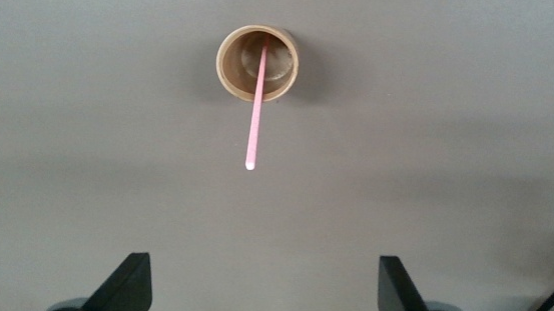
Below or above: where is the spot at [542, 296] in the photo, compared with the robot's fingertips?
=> below
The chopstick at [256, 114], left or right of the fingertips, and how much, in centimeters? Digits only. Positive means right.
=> -2.4
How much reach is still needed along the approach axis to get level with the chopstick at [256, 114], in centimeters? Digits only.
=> 23.2
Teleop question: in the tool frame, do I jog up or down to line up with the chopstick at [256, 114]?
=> up
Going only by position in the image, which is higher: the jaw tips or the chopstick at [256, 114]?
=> the chopstick at [256, 114]
